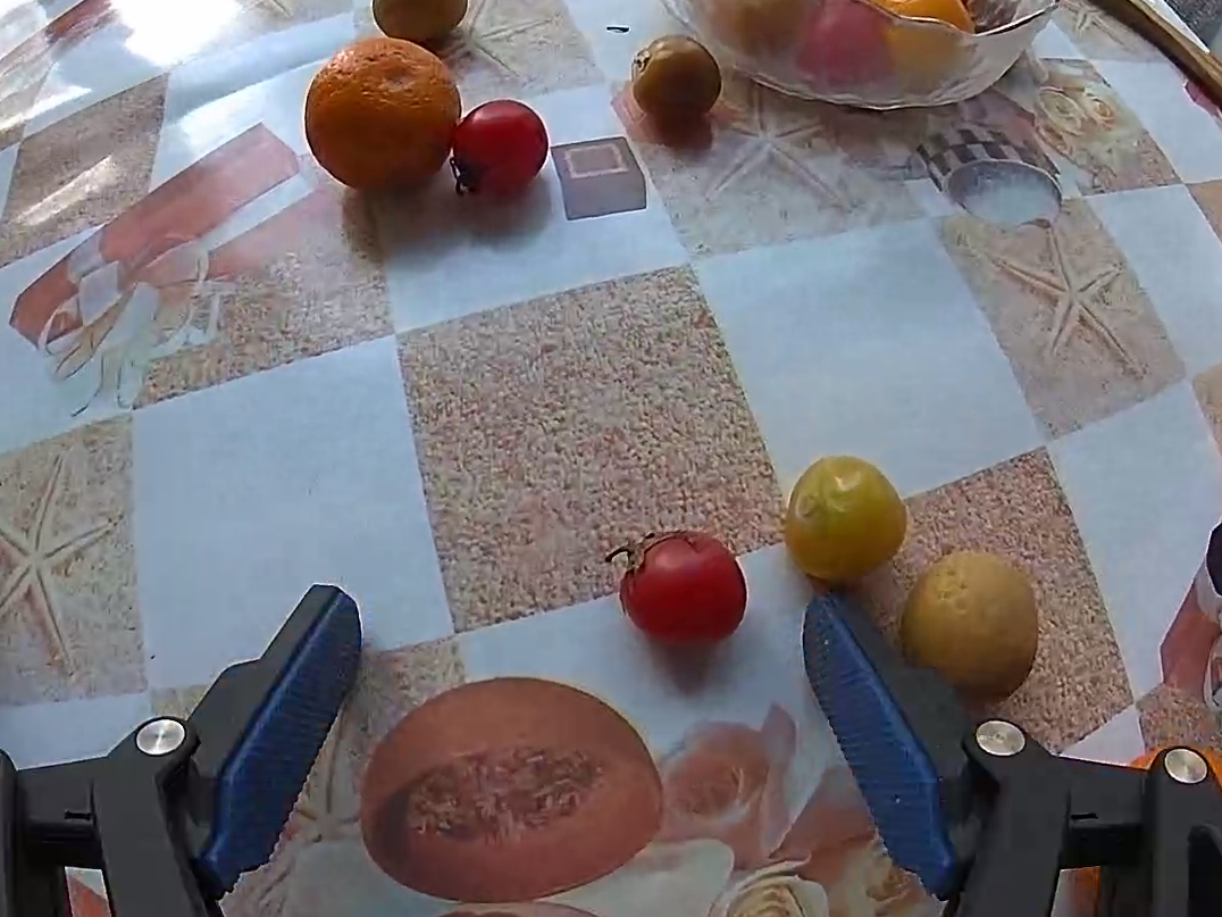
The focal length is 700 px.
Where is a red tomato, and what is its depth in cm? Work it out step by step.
Location: (500, 148)
Edge pixels: (451, 150), (549, 150)
Size in pixels = 549 - 451 = 98 px
Real size ≈ 2.2 cm
Depth = focal length × real size / size in pixels = 700 × 2.2 / 98 = 15.7 cm
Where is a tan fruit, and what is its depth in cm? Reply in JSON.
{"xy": [969, 620], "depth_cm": 9.9}
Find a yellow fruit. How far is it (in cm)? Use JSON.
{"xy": [843, 518], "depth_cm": 11.0}
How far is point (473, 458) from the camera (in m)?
0.134
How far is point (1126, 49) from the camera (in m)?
0.203
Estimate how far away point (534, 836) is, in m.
0.105
